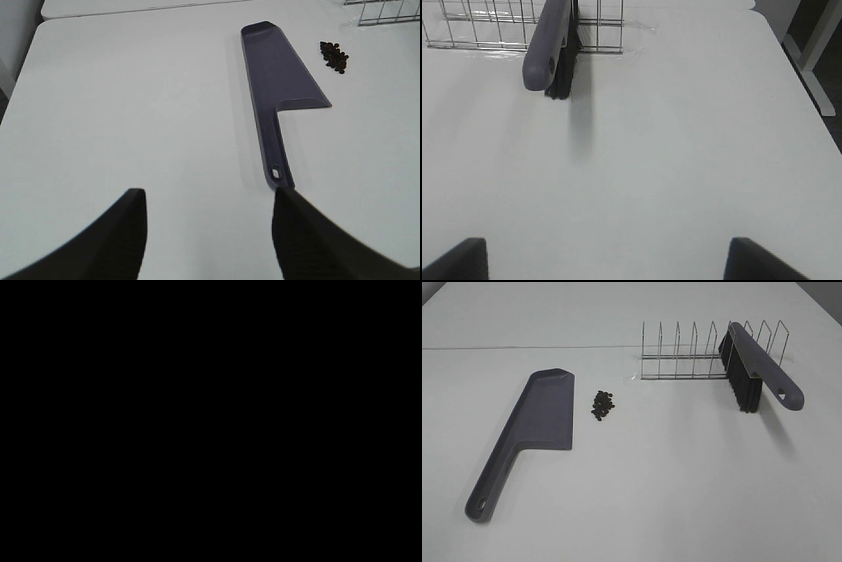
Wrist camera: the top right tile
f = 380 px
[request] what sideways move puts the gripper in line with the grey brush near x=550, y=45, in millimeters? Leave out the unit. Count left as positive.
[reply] +49
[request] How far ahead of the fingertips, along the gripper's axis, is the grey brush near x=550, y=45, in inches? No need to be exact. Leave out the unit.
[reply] 11
